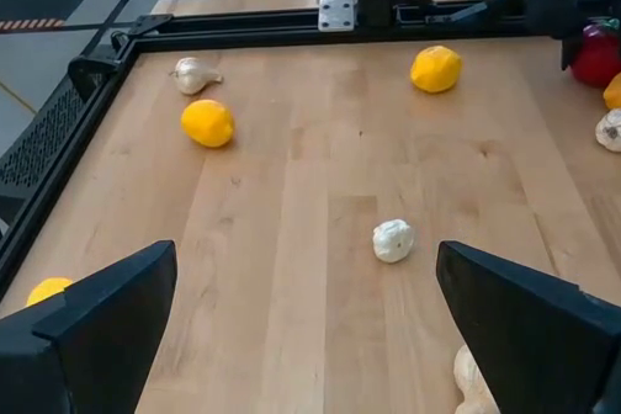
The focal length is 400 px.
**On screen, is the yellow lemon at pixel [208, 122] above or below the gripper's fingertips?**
Above

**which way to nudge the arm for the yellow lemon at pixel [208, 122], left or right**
Left

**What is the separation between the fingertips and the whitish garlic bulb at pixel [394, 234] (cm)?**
24.2 cm

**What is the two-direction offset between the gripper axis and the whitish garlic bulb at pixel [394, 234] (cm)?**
Right by 9.1 cm, down by 8.9 cm

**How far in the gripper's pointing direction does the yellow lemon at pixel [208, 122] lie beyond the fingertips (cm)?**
34.3 cm

